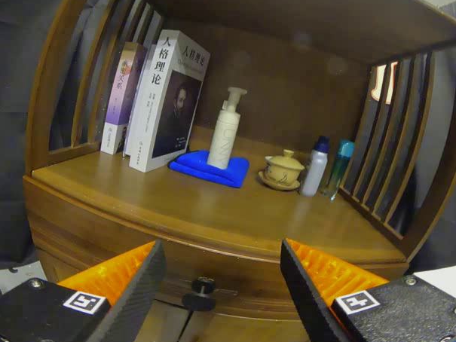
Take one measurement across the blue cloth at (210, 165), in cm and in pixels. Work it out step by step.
Physical span: about 13.5 cm
Edges: (176, 158), (246, 174)
Span in the image = sqrt((246 - 176)^2 + (174 - 158)^2) = 72 px
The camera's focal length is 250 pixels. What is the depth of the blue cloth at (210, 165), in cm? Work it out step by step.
Distance from the camera = focal length * physical span / span in the image = 250 * 13.5 / 72 = 46.9 cm
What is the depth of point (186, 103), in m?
0.466
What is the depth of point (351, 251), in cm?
25.2
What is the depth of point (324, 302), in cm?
7.2
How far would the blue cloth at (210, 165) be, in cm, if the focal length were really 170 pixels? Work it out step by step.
Distance from the camera = focal length * physical span / span in the image = 170 * 13.5 / 72 = 31.9 cm
